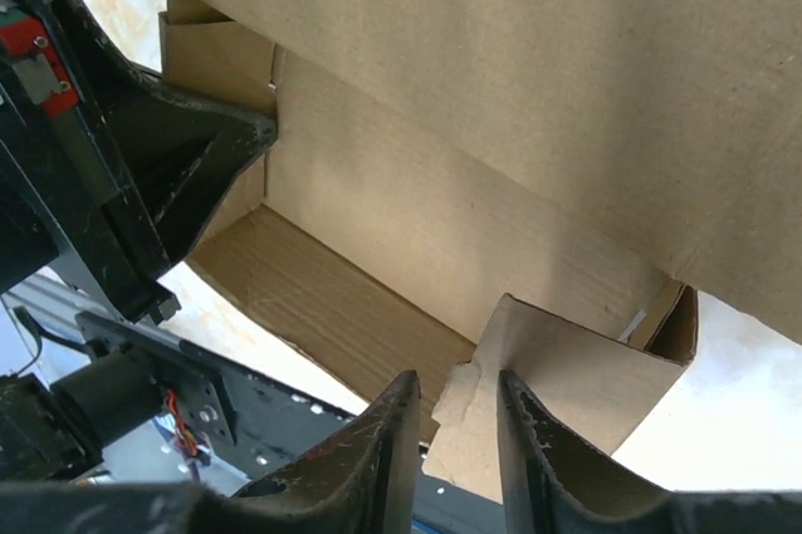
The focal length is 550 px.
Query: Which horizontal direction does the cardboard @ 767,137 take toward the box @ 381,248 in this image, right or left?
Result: left
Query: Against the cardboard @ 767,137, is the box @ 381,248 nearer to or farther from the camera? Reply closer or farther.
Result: farther
